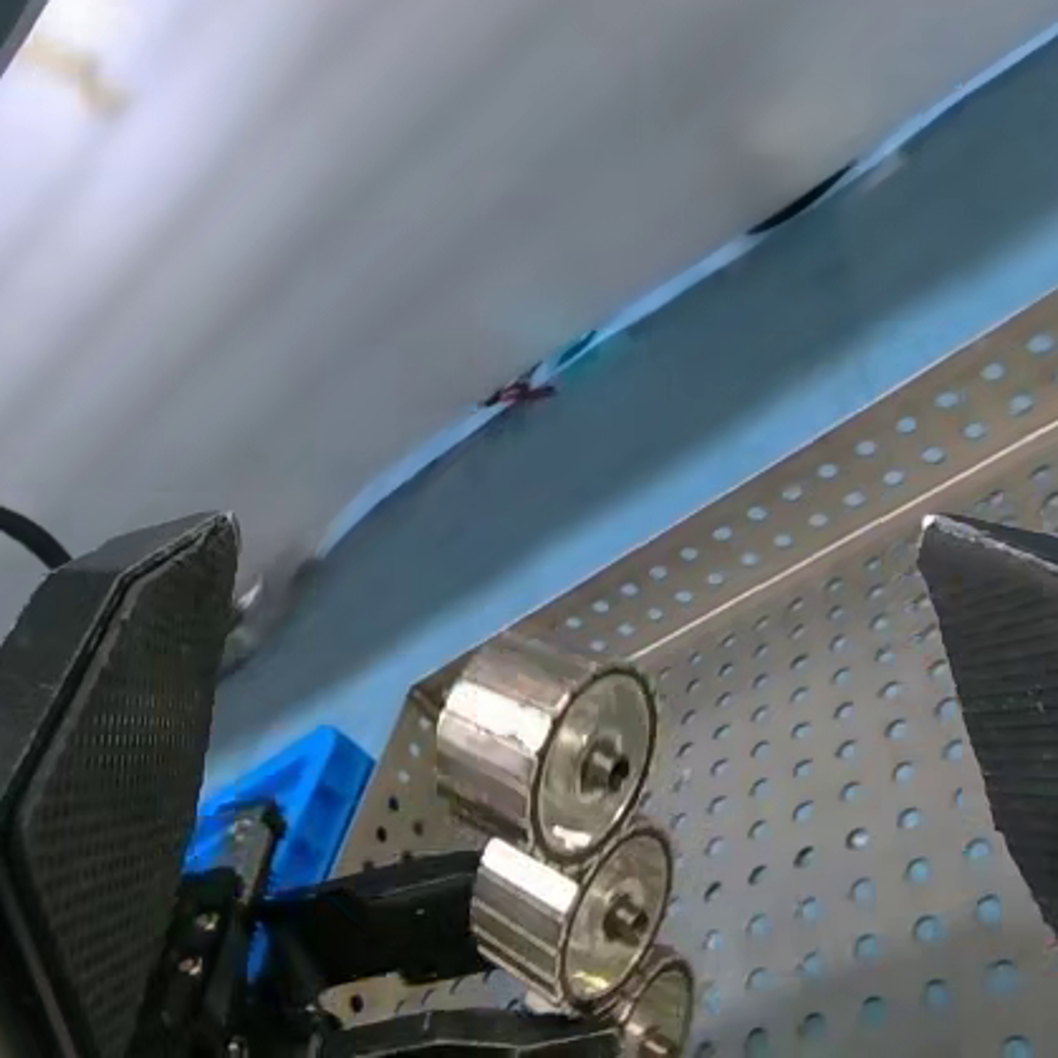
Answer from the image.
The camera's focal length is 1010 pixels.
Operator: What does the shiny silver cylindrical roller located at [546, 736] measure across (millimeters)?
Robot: ~37 mm
